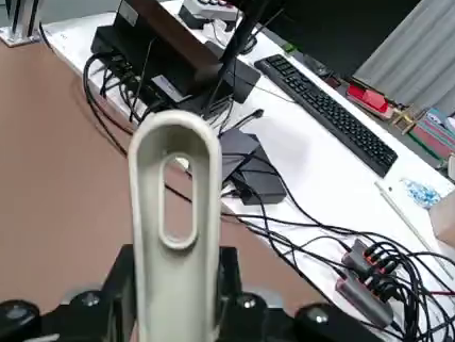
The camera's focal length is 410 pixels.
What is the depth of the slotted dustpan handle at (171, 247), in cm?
13.7
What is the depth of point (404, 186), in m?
1.017
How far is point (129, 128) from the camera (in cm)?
73.4
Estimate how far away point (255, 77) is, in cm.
105.0
